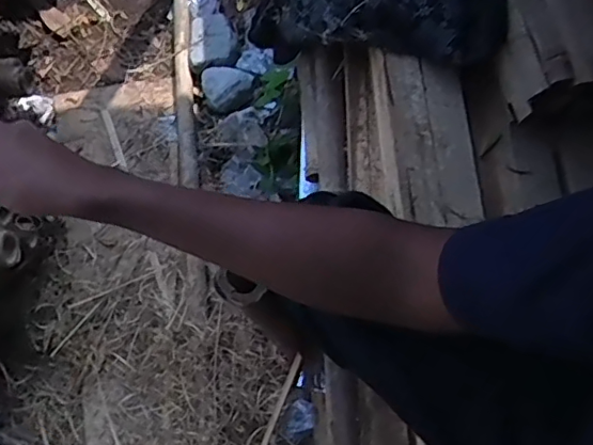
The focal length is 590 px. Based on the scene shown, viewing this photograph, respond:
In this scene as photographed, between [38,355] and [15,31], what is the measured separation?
104.6 cm

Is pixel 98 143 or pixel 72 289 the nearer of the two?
pixel 72 289

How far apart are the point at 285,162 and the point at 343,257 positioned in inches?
45.23

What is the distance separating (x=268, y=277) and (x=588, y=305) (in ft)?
0.720

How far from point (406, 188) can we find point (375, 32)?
0.712 ft

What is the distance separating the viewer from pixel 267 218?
0.446 metres

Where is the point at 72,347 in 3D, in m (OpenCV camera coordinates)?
(-0.556, 0.310, 1.471)

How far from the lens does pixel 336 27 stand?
30.87 inches

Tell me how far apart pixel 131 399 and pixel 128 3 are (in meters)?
1.263

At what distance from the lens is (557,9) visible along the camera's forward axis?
0.720 m

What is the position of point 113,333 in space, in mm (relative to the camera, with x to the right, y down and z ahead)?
(-453, 276, 1472)

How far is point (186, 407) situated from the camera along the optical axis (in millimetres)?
1377

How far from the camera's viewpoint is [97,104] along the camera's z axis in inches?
69.70

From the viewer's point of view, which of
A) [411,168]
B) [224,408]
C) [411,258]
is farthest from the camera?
[224,408]

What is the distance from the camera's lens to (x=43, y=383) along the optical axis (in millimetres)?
1457

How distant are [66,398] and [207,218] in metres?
1.187

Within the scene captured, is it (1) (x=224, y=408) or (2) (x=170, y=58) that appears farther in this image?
(2) (x=170, y=58)

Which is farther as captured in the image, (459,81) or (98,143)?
(98,143)

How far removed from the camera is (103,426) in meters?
1.409

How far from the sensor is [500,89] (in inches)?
29.31

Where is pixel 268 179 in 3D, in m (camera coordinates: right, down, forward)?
(-0.074, -0.115, 1.589)

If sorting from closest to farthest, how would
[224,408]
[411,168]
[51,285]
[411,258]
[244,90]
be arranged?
[411,258]
[411,168]
[224,408]
[51,285]
[244,90]

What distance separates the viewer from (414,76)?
2.557ft
